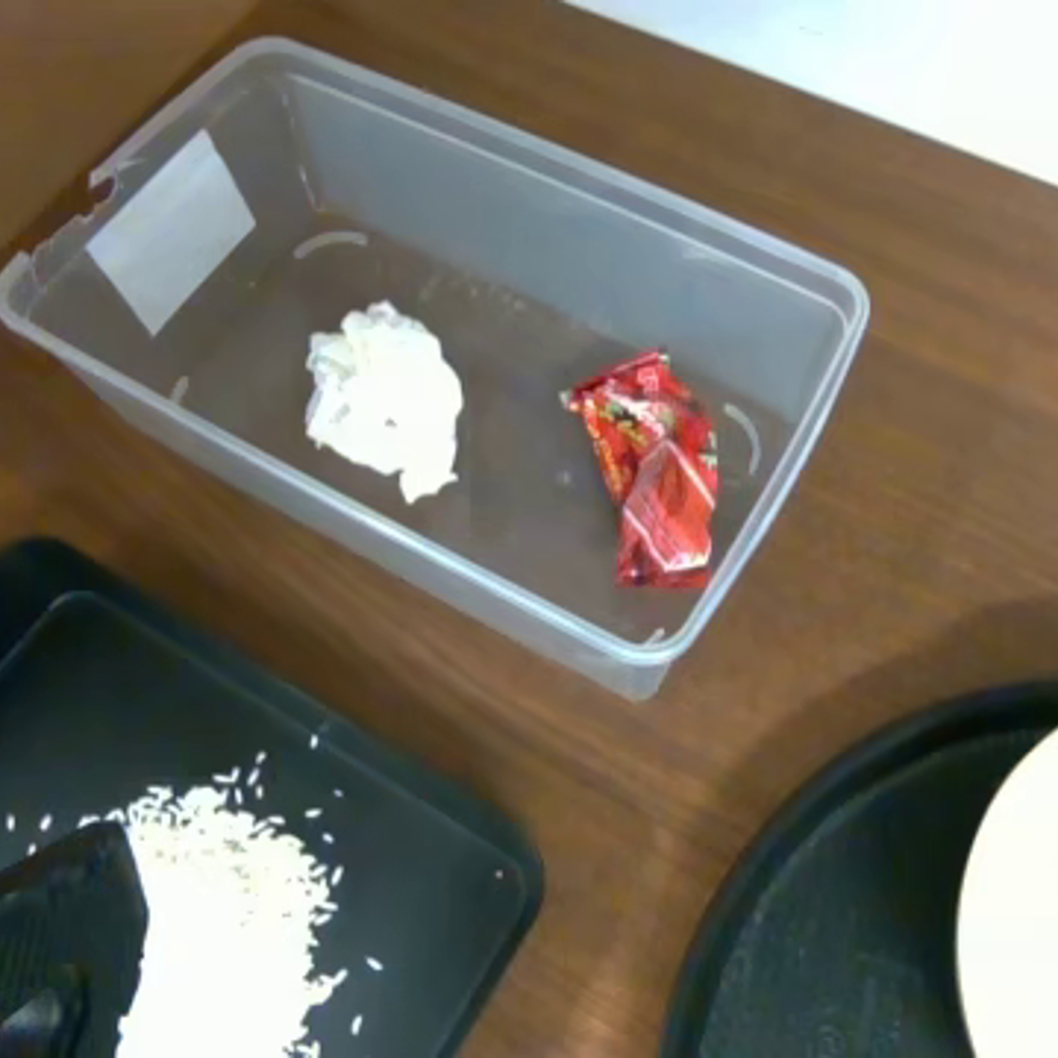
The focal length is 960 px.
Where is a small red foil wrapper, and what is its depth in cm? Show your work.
Pixel: (648, 424)
Edge pixels: (608, 489), (715, 456)
Size in the image = √((715 − 608)² + (489 − 456)²) = 112 px
True size ≈ 5.1 cm
Depth = focal length × true size ÷ size in the image = 960 × 5.1 ÷ 112 = 43.7 cm
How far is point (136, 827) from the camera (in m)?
0.379
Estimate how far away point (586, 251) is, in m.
0.446
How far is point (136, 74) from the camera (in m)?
0.544
